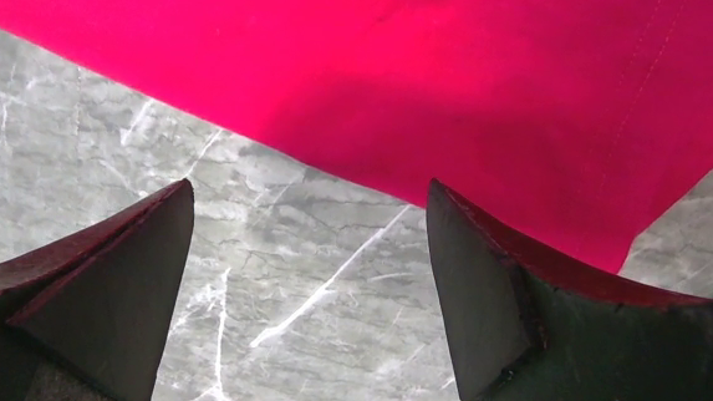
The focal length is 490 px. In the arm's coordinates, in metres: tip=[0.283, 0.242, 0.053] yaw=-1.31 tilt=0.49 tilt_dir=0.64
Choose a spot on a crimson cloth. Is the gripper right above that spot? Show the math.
Crimson cloth: pixel (477, 14)
Going straight down, the gripper lands at: (330, 143)
Error right in the image ≈ 0.046 m
Error up in the image ≈ 0.049 m
Image right, in the arm's axes = (cos(yaw), sin(yaw)) = (cos(-1.31), sin(-1.31)) = (0.258, -0.966)
Image up, in the arm's axes = (-sin(yaw), cos(yaw)) = (0.966, 0.258)
Move = error right · image right + error up · image up = 0.046 · (0.258, -0.966) + 0.049 · (0.966, 0.258) = (0.059, -0.032) m
New position = tip + move = (0.283, 0.242) + (0.059, -0.032) = (0.342, 0.210) m
Length of the move = √(0.059² + (-0.032)²) = 0.067 m
Lined up (within 0.02 m)? 0.067 ≥ 0.02, so no
